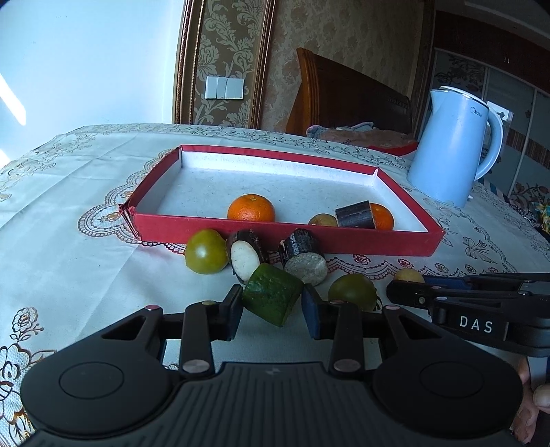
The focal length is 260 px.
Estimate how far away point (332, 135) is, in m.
1.130
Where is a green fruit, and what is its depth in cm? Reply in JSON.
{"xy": [205, 250], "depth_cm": 18.0}
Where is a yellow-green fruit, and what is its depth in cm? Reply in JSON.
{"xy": [409, 275], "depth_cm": 18.6}
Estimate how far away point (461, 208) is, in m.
0.435
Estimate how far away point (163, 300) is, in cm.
16.4
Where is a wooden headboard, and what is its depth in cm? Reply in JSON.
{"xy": [335, 95], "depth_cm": 128.7}
